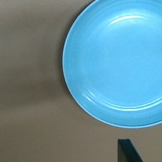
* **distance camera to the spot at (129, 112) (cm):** 37.7
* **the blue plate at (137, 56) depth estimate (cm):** 35.6
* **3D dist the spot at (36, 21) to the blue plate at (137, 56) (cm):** 15.1
